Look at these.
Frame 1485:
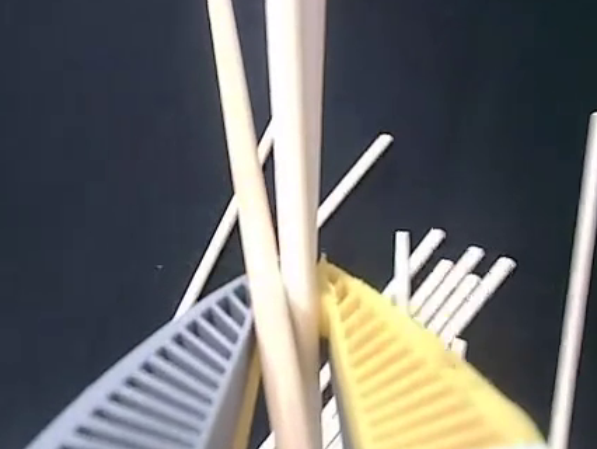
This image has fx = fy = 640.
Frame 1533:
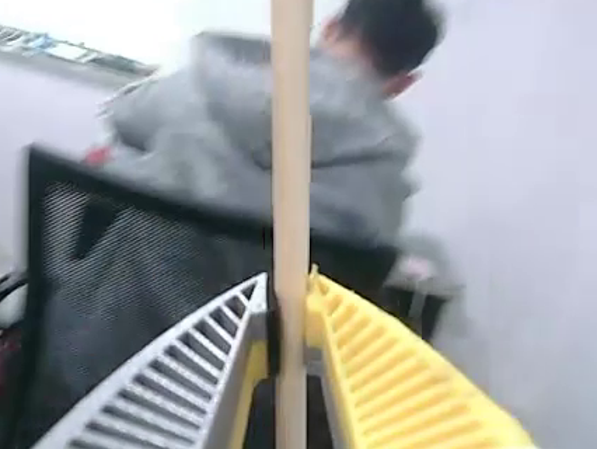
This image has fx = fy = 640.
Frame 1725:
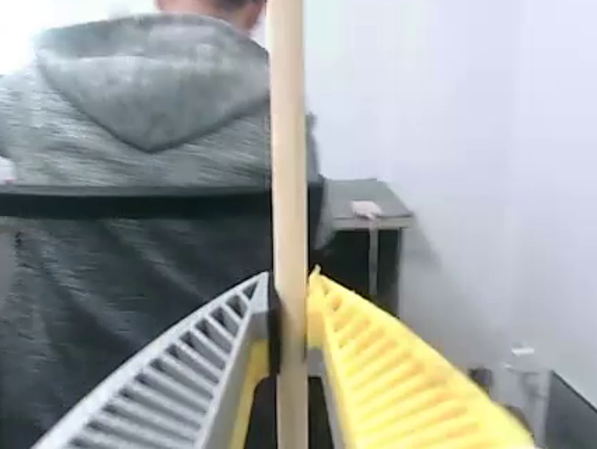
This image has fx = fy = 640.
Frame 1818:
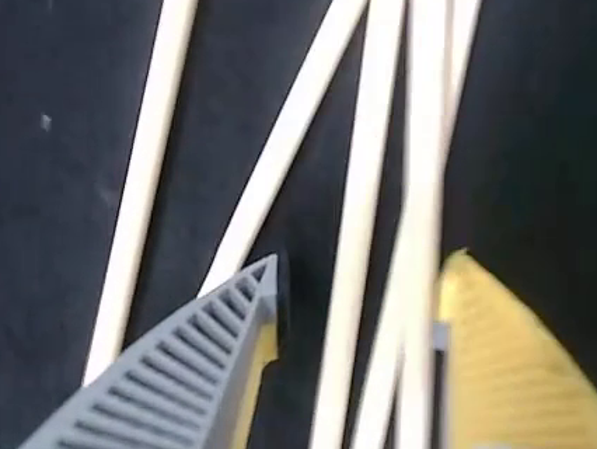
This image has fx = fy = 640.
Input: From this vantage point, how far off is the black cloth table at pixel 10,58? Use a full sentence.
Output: Seen from the camera, the black cloth table at pixel 10,58 lies at a depth of 5.6 inches.
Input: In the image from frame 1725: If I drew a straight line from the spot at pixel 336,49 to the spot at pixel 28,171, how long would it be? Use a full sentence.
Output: The straight-line distance between the spot at pixel 336,49 and the spot at pixel 28,171 is 43.6 inches.
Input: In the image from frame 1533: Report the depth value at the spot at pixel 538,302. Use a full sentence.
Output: Judging by eye, the spot at pixel 538,302 is 59.6 inches from the camera.
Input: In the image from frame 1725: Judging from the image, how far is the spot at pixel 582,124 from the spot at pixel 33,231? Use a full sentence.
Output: The distance separating the spot at pixel 582,124 and the spot at pixel 33,231 is roughly 39.8 inches.
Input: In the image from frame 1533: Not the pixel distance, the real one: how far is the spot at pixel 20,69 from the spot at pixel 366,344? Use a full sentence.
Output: The estimated distance from the spot at pixel 366,344 to the spot at pixel 20,69 is 89.0 inches.
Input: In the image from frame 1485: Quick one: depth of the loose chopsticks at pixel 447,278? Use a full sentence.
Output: Along the camera's viewing axis, the loose chopsticks at pixel 447,278 are 11.9 inches out.
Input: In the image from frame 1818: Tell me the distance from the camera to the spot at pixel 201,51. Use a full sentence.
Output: The camera is separated from the spot at pixel 201,51 by 5.2 inches.
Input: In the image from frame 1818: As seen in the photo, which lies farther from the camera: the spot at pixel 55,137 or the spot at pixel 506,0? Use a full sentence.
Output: Out of the spot at pixel 55,137 and the spot at pixel 506,0, the one further from the camera is the spot at pixel 55,137.
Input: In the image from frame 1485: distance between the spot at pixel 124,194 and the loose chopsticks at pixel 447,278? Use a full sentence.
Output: The distance of the spot at pixel 124,194 from the loose chopsticks at pixel 447,278 is about 6.7 inches.
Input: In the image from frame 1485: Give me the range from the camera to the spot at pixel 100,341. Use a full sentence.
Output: The estimated depth of the spot at pixel 100,341 from the camera is 12.4 inches.
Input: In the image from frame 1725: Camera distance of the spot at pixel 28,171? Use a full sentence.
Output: Seen from the camera, the spot at pixel 28,171 lies at a depth of 28.8 inches.
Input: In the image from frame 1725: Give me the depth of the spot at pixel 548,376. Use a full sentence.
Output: The spot at pixel 548,376 is at a depth of 54.7 inches.
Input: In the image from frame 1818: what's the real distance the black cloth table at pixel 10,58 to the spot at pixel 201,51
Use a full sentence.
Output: The distance separating the black cloth table at pixel 10,58 and the spot at pixel 201,51 is roughly 1.7 inches.
